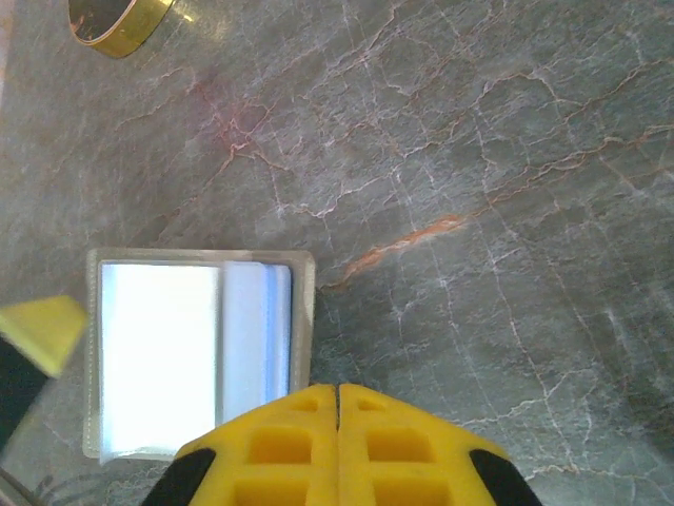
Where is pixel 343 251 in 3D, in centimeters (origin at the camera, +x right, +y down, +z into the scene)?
(0.1, 0.1, 17.2)

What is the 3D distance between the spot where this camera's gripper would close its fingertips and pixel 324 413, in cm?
1.8

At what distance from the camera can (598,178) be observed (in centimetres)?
12.1

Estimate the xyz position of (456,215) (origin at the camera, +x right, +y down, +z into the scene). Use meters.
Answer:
(0.041, -0.012, 0.146)

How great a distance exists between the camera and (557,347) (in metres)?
0.123

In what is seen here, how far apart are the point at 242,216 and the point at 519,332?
0.467ft

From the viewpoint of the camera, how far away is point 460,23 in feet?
0.503

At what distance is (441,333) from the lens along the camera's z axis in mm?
144

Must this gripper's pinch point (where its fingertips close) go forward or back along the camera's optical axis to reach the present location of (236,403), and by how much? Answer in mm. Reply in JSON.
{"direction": "forward", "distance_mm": 43}

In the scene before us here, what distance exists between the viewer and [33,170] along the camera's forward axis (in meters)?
0.405

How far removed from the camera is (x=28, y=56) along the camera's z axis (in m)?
0.455

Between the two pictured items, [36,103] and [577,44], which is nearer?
[577,44]

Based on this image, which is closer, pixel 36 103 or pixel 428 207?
pixel 428 207

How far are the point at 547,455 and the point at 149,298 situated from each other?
5.79 inches

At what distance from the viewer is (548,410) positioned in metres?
0.122

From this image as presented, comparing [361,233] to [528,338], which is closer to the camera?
[528,338]

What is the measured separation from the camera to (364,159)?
0.172 meters

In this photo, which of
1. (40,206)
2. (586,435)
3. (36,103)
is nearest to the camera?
(586,435)

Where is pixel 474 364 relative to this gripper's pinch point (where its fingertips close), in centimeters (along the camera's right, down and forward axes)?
(4.4, 0.3, 4.3)

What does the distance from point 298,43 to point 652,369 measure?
0.637ft

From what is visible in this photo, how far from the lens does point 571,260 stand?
123 mm

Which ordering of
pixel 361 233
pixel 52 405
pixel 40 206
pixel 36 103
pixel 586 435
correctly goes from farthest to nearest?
pixel 36 103
pixel 40 206
pixel 52 405
pixel 361 233
pixel 586 435

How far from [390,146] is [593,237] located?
80 mm

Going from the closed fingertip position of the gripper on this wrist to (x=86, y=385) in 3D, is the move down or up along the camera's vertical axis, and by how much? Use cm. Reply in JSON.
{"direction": "down", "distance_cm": 6.1}

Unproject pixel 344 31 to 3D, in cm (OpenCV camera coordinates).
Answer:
(0.2, -9.9, 18.7)

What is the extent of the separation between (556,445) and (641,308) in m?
0.046

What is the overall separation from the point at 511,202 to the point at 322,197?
0.080 metres
